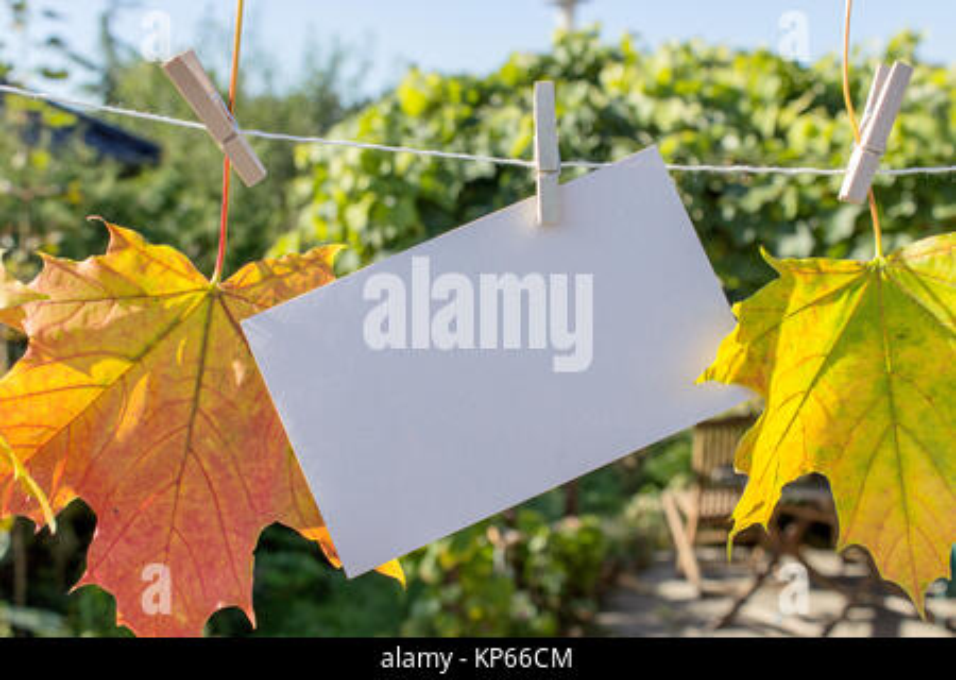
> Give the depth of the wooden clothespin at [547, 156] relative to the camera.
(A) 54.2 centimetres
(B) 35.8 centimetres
A
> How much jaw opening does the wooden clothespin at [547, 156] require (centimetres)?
1.0 centimetres
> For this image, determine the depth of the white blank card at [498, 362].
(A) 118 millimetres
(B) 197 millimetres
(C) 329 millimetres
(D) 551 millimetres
D
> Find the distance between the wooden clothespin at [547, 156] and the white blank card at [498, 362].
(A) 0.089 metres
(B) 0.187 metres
A
